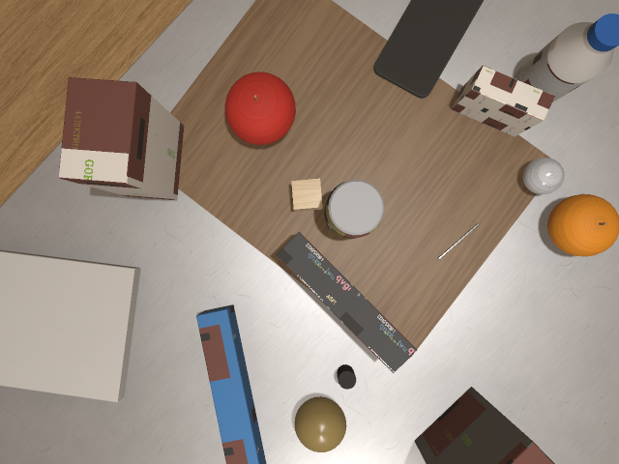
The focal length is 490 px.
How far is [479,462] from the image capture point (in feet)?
1.51

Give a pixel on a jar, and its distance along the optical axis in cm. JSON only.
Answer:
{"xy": [354, 209], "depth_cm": 48.6}

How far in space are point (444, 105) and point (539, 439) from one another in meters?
0.41

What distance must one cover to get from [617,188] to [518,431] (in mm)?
327

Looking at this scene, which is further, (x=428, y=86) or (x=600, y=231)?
(x=428, y=86)

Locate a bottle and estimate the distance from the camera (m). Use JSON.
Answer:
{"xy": [574, 55], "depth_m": 0.482}

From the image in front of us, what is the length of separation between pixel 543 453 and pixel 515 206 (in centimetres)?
28.4

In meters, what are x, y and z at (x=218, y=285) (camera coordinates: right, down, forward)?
(-0.114, 0.066, 0.599)

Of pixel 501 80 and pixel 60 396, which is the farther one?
pixel 60 396

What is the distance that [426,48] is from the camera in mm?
595

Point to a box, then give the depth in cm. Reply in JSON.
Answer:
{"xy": [345, 302], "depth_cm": 50.8}

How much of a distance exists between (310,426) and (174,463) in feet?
0.63

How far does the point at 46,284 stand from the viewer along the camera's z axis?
57.9 cm

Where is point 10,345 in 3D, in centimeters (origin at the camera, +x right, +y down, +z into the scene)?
(-36.6, 13.9, 57.7)

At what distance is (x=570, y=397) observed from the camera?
1.937 ft

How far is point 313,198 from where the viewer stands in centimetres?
56.6

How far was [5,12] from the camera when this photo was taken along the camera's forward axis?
1.46 meters

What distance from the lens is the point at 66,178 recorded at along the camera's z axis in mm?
438

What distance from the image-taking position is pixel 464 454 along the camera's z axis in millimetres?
487
